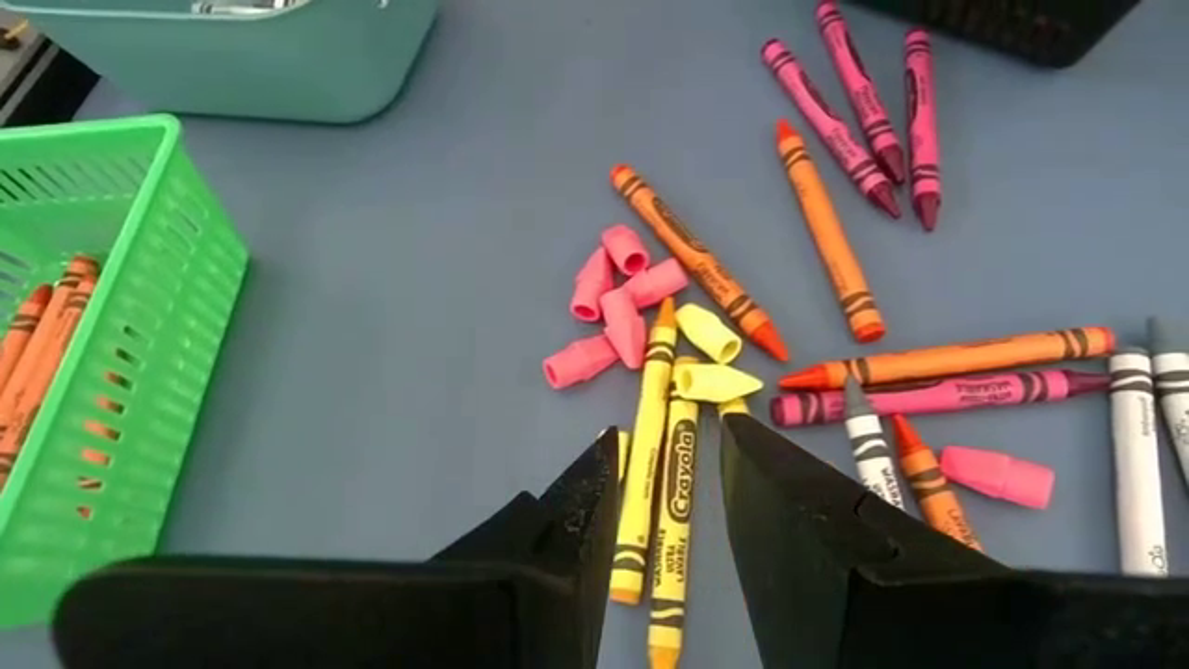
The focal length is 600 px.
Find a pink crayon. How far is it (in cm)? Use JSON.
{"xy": [851, 157], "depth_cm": 20.7}
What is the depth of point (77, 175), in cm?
20.3
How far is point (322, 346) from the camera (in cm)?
21.0
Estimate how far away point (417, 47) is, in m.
0.26
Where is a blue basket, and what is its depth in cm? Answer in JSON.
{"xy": [307, 62], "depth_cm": 22.0}
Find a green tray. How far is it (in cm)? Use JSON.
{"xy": [104, 194], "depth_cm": 21.0}
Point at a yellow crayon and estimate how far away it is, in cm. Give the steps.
Location: (628, 564)
Edges: (624, 603), (664, 301)
Size in the image = sqrt((664 - 624)^2 + (603 - 301)^2) = 305 px
True size: about 8.9 cm
Distance = focal length * true size / size in the image = 600 * 8.9 / 305 = 17.5 cm
